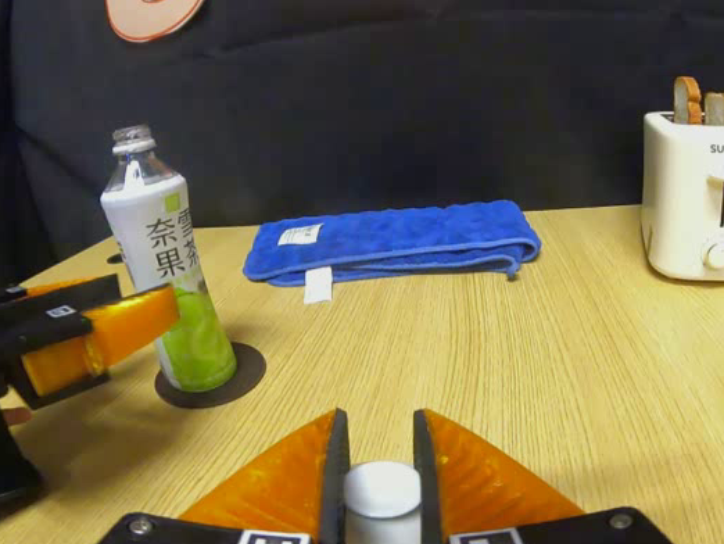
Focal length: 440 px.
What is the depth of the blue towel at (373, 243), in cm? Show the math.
Physical size ~ 39.0 cm
Opposite edges: (252, 249), (536, 236)
Apparent size = sqrt((536 - 252)**2 + (249 - 236)**2) = 284 px
Depth = focal length * physical size / apparent size = 440 * 39.0 / 284 = 60.4 cm
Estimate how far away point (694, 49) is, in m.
0.489
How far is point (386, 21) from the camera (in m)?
0.599
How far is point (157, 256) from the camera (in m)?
0.282
